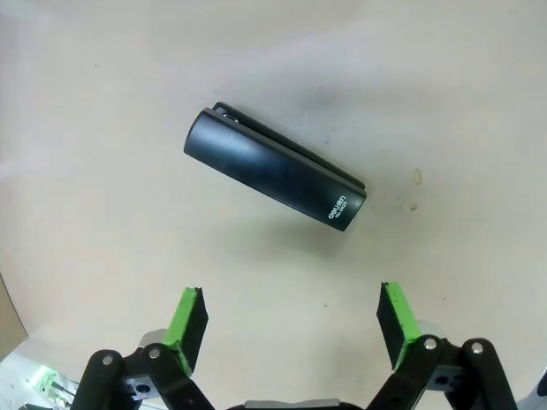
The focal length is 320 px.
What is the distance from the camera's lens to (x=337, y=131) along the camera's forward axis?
0.211 m

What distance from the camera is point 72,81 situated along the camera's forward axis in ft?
0.751

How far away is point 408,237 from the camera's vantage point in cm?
22.4

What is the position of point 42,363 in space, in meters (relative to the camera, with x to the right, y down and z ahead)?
(-0.370, 0.252, 0.367)

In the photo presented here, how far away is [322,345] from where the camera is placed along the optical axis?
0.263m

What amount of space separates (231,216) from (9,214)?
0.943 feet

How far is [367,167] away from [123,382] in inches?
7.60

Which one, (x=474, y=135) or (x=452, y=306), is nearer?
(x=474, y=135)

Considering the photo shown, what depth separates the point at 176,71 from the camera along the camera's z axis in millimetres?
215

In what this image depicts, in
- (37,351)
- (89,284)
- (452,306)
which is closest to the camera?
(452,306)

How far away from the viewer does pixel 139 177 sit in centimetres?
24.4

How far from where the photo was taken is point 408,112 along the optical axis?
0.653 ft

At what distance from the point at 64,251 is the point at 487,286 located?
411 millimetres

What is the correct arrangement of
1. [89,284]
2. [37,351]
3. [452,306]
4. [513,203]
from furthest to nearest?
[37,351] → [89,284] → [452,306] → [513,203]

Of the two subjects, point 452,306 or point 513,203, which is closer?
point 513,203

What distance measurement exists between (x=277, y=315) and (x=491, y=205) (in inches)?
7.82

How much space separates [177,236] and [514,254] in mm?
288

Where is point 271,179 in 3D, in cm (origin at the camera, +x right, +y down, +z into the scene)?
(-0.1, -1.5, 18.3)

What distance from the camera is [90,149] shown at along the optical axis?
244 millimetres

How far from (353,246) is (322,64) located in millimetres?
134

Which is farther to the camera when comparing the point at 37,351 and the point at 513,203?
the point at 37,351

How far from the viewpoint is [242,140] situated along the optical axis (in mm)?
174

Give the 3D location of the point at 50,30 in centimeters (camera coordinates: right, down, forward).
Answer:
(-21.3, -16.8, 21.8)
